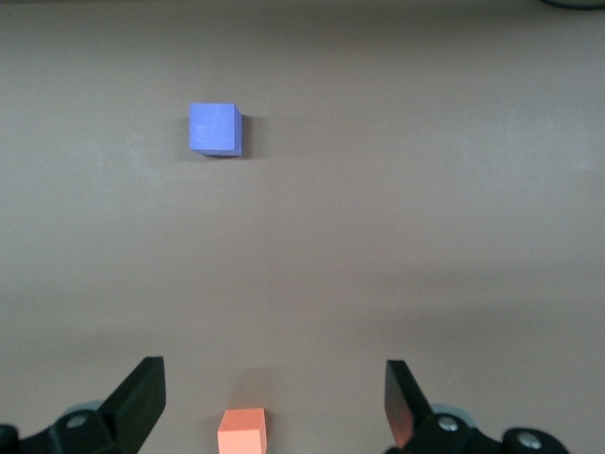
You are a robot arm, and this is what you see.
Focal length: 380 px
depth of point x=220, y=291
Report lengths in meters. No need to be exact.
0.57 meters
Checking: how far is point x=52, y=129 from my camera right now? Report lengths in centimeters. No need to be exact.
55 centimeters
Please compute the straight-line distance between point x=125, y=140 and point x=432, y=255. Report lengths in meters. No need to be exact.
0.49 meters
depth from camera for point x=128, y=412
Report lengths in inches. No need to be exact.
5 inches
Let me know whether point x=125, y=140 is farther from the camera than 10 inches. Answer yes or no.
yes
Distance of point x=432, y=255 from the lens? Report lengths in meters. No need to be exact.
0.56 meters
